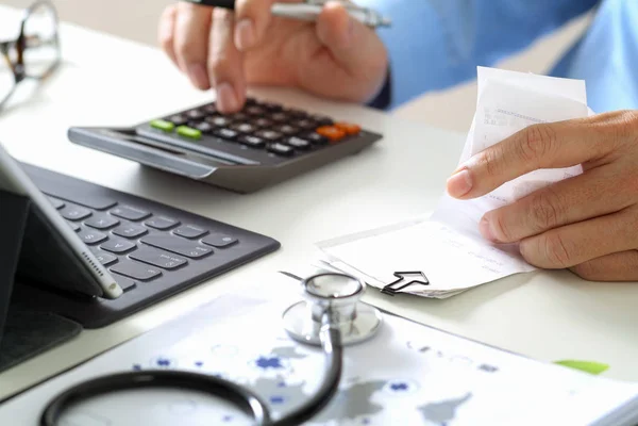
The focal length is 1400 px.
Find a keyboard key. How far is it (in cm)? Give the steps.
Pixel: (178, 246)
Edges: (143, 238), (211, 252)
Span in pixels = √((211 - 143)² + (252 - 238)²) = 69 px
Real span ≈ 3.5 cm
Distance = focal length · real span / span in pixels = 1400 · 3.5 / 69 = 71.0 cm
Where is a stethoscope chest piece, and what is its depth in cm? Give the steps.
Pixel: (332, 308)
Edges: (284, 312), (378, 310)
Span in pixels = √((378 - 284)² + (312 - 310)²) = 94 px
Real span ≈ 4.1 cm
Distance = focal length · real span / span in pixels = 1400 · 4.1 / 94 = 61.1 cm
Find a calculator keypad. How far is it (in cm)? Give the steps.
Pixel: (255, 130)
Edges: (149, 124), (359, 132)
Span in pixels = √((359 - 149)² + (132 - 124)²) = 210 px
Real span ≈ 12.8 cm
Distance = focal length · real span / span in pixels = 1400 · 12.8 / 210 = 85.3 cm
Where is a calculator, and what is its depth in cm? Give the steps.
Pixel: (232, 143)
Edges: (72, 141), (381, 136)
Span in pixels = √((381 - 72)² + (141 - 136)²) = 309 px
Real span ≈ 18.2 cm
Distance = focal length · real span / span in pixels = 1400 · 18.2 / 309 = 82.5 cm
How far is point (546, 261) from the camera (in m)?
0.695
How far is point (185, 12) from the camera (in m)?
0.991
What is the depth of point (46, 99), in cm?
97.9
